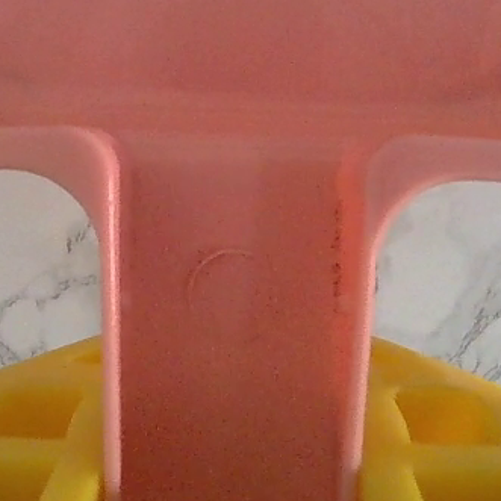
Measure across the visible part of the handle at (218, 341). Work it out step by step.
Real size ≈ 2.6 cm
Edges: (106, 339), (366, 344)
Apparent size = √((366 - 106)² + (344 - 339)²) = 260 px
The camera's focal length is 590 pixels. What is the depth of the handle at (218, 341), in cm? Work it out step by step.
Distance from the camera = focal length · real size / apparent size = 590 · 2.6 / 260 = 5.9 cm
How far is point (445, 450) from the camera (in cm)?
6.1
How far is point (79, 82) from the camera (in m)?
0.094
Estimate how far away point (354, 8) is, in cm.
9.4
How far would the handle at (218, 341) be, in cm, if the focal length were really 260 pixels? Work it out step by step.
Distance from the camera = focal length · real size / apparent size = 260 · 2.6 / 260 = 2.6 cm
